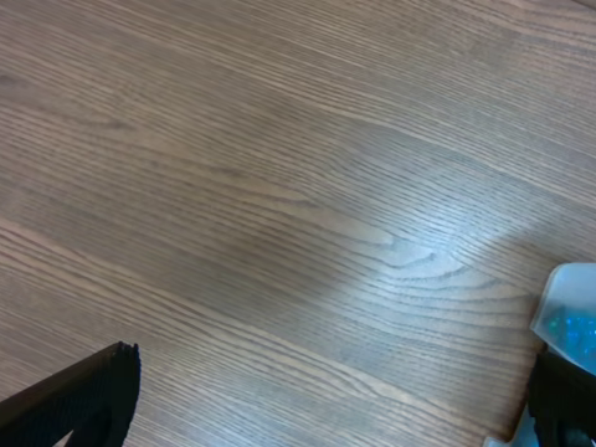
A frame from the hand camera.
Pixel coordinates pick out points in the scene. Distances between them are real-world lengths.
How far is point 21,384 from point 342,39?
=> ~42.1 cm
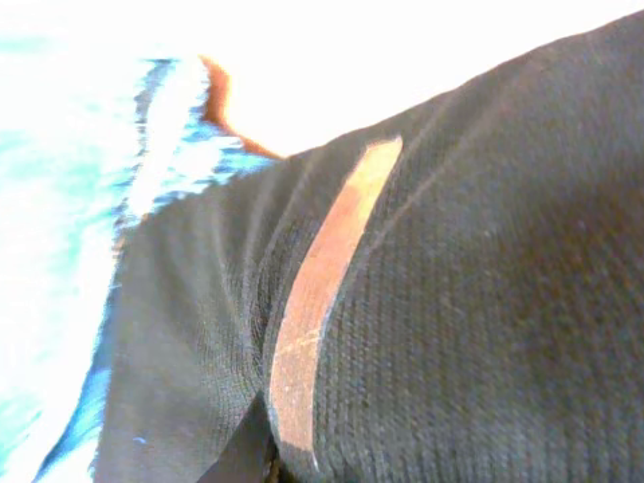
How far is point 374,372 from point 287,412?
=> ~1.6 cm
